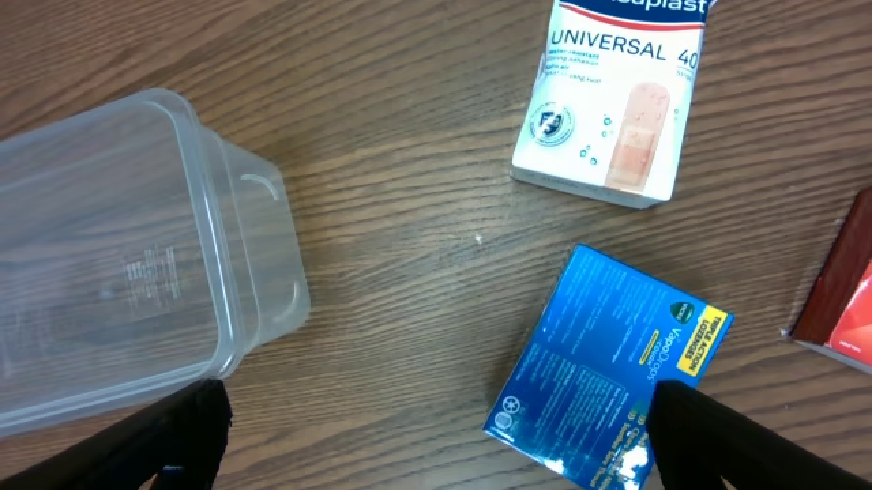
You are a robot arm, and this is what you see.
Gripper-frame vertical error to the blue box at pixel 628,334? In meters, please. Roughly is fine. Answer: Down by 0.06 meters
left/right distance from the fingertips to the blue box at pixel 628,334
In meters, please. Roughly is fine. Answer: Right by 0.10 meters
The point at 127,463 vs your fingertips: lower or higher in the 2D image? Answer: Lower
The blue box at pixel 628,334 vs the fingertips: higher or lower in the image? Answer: Higher
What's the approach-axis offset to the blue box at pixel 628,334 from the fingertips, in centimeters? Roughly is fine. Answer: 11 centimeters
